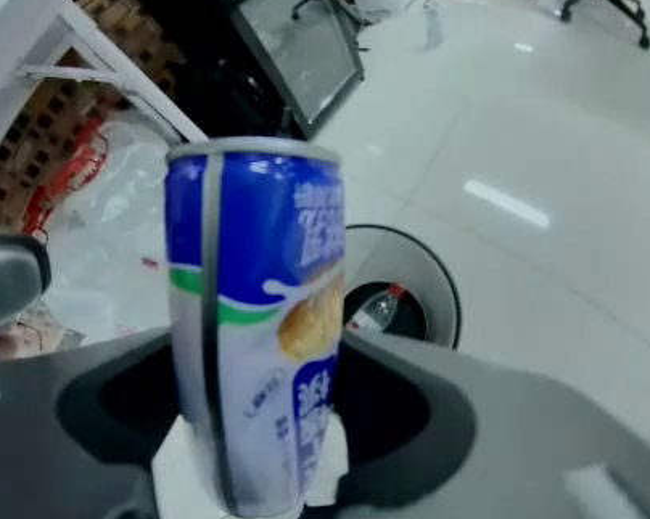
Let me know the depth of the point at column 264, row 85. In this image, the depth of the point at column 264, row 85 is roughly 53 cm.
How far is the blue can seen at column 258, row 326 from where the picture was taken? Along the camera's viewing axis, the blue can seen at column 258, row 326 is 5 cm out.
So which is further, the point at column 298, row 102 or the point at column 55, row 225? In this photo, of the point at column 298, row 102 and the point at column 55, row 225, the more distant one is the point at column 298, row 102.
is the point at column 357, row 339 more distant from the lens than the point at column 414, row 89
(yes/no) no
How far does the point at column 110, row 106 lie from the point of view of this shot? The estimated depth of the point at column 110, row 106 from the camera is 50 cm.
